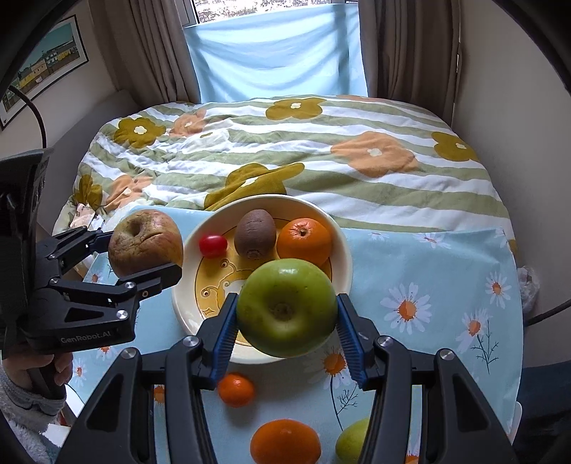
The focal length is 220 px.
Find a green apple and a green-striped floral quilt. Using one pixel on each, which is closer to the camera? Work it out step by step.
Green apple: at (286, 309), depth ≈ 9.3 cm
Green-striped floral quilt: at (383, 165), depth ≈ 58.1 cm
Depths: 9.3 < 58.1
Closer to the camera: green apple
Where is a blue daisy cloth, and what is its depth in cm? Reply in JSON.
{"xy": [435, 290], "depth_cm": 20.8}
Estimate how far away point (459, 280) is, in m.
0.207
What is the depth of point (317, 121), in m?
0.773
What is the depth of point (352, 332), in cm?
8.1
